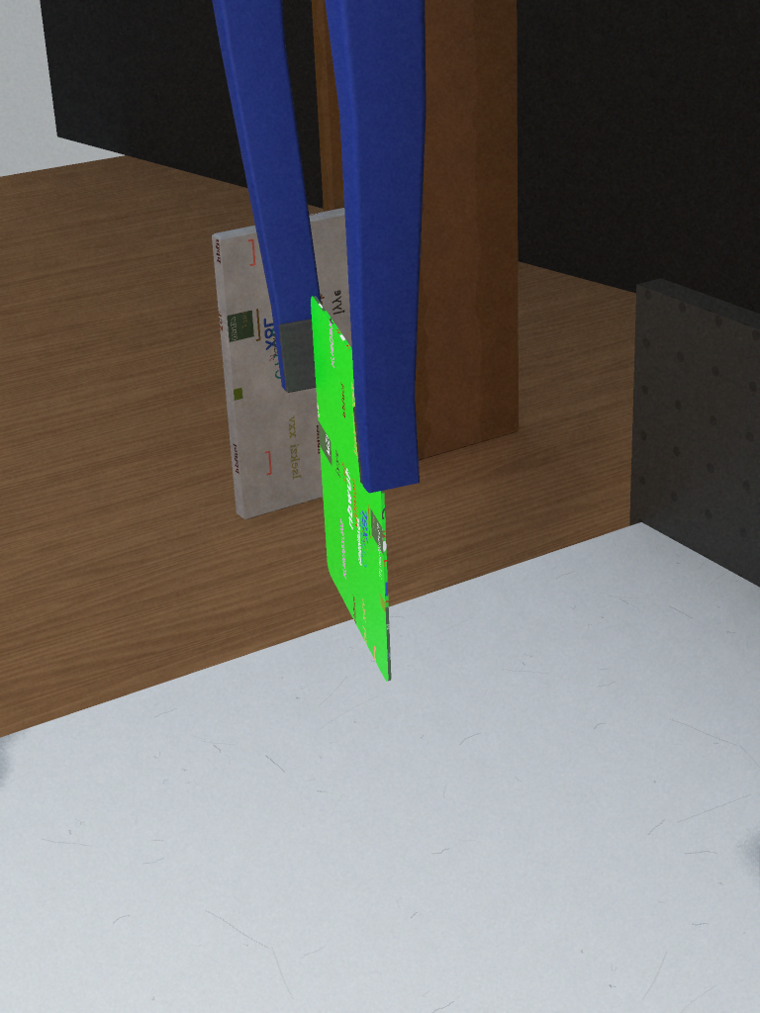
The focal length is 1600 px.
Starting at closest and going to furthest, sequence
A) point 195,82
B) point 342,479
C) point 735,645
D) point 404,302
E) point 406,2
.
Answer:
point 406,2
point 404,302
point 342,479
point 735,645
point 195,82

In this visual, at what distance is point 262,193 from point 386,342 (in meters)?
0.089

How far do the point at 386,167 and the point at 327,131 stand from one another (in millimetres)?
2286

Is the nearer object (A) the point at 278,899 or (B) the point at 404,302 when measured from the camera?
(B) the point at 404,302

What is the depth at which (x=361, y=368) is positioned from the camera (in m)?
0.344

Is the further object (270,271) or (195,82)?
(195,82)

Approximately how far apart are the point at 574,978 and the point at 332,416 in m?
0.370

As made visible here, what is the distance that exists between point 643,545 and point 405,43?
2.518 feet

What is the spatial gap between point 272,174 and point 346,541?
0.317 ft

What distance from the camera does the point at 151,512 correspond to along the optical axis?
8.896ft

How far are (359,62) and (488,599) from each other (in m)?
0.702

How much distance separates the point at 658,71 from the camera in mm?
3413

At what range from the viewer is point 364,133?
309 millimetres

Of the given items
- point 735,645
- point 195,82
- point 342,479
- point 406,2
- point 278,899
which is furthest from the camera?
point 195,82

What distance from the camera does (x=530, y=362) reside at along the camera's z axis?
3.285 m

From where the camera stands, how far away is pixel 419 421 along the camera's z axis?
2.827 m

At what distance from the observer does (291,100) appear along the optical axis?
1.344 ft

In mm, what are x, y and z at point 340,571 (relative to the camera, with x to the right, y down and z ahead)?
(-11, 18, 433)

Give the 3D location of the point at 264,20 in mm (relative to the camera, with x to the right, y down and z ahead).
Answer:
(-29, -122, 403)

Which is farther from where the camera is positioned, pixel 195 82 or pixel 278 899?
pixel 195 82

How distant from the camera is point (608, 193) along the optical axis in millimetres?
3629

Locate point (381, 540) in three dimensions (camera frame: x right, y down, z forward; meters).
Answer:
(0.000, 0.008, 0.382)

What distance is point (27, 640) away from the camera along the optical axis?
2.337 metres
